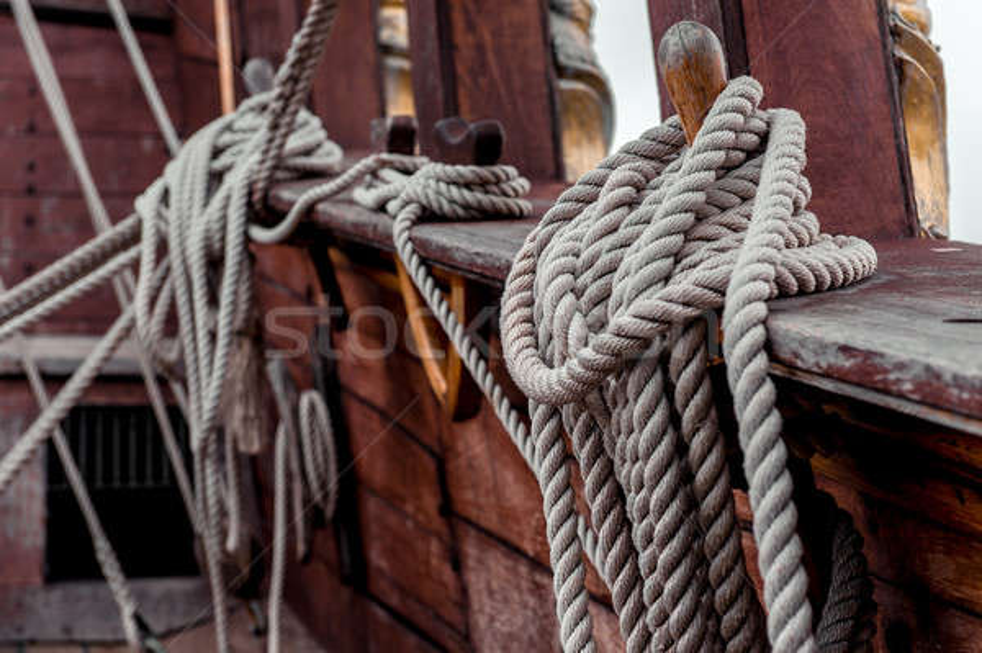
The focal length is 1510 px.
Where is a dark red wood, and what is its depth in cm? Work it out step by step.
Location: (468, 141)
Endpoints: (436, 138), (503, 143)
Span in the image = √((503 − 436)² + (143 − 138)²) = 67 px
Real span ≈ 13.5 cm
Depth = focal length × real span ÷ span in the image = 1510 × 13.5 ÷ 67 = 304.3 cm
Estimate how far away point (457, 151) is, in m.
3.037
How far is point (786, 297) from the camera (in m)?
2.200
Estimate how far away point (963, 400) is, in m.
1.903
